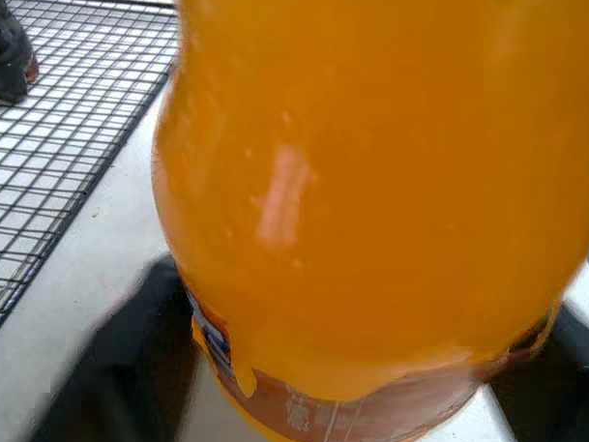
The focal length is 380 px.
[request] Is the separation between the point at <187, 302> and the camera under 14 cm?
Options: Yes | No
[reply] Yes
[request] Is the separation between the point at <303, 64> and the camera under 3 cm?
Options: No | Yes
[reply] No
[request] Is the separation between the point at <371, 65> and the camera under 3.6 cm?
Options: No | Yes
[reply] No
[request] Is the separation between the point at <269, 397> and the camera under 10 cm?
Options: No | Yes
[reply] Yes
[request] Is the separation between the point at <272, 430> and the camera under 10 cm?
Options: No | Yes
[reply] Yes
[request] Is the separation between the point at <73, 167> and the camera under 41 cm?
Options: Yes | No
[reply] Yes
